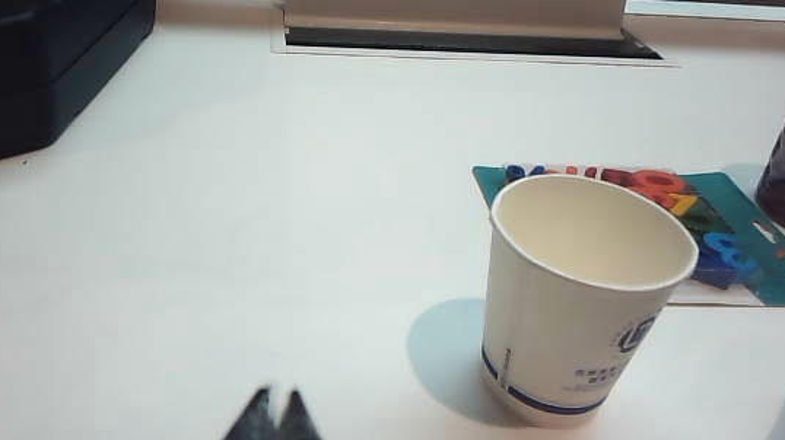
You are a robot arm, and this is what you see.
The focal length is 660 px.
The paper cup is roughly 7.0 cm across.
